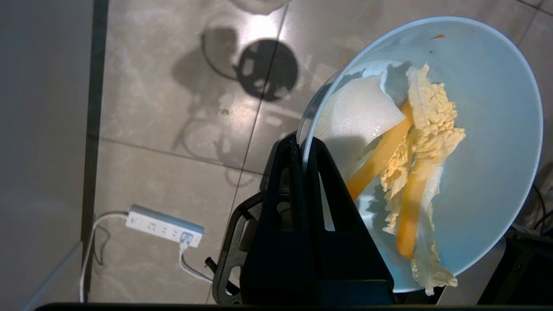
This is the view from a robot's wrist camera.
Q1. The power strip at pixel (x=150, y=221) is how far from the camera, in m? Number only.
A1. 0.798

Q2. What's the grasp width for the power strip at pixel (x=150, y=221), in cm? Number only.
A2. 6.8

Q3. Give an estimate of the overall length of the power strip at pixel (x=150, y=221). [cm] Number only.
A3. 21.4

